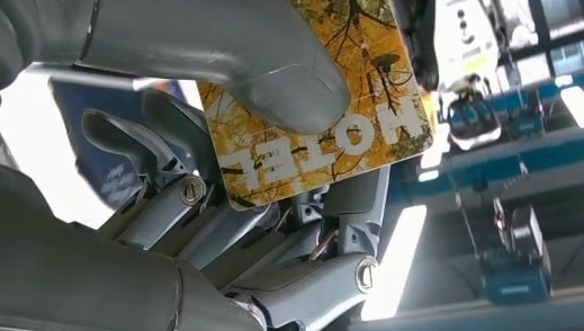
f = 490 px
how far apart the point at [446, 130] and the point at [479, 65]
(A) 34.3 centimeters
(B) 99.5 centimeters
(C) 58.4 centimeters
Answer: A
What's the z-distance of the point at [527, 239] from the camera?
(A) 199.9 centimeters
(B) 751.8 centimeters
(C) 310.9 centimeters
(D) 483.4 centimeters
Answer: A
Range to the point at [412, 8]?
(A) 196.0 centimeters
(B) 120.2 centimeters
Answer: A
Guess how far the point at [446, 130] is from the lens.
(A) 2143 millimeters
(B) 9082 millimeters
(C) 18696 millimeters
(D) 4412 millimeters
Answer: A
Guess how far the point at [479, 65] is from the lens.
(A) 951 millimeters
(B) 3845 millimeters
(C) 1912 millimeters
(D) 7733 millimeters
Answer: C
